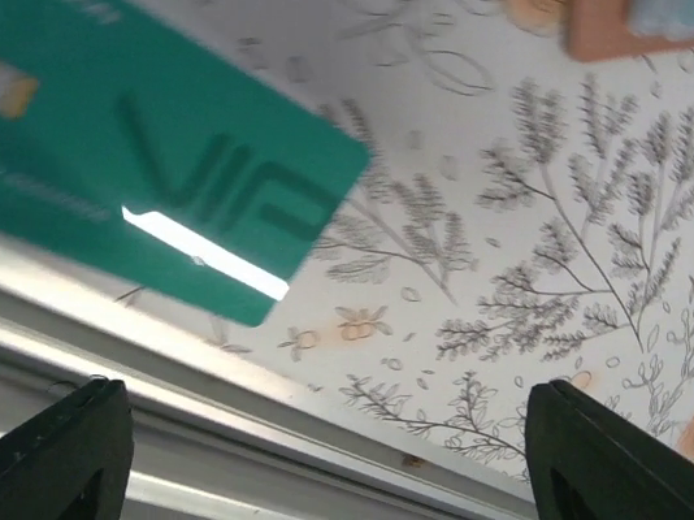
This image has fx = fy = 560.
To line the gripper up with the teal-green card at (94, 139), it should move 4.8 cm left and 3.6 cm up.
The depth of the teal-green card at (94, 139) is 11.2 cm.
